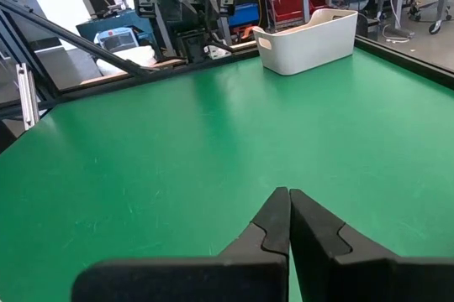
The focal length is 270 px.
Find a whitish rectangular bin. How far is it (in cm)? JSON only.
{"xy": [295, 49], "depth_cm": 51.1}
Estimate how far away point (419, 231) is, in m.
0.216
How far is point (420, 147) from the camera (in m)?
0.300
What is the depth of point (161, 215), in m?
0.281
